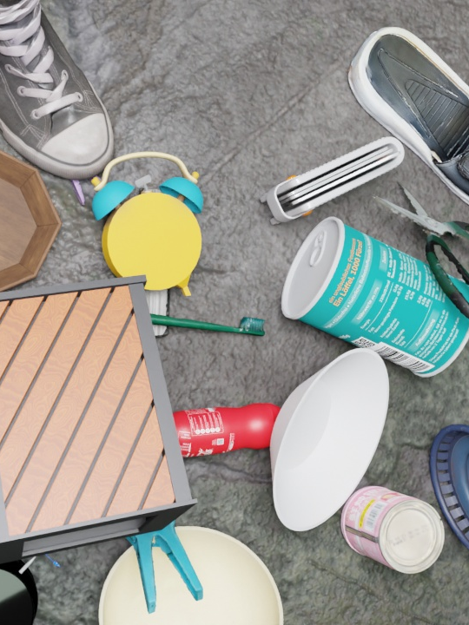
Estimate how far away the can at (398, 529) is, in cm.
74.0
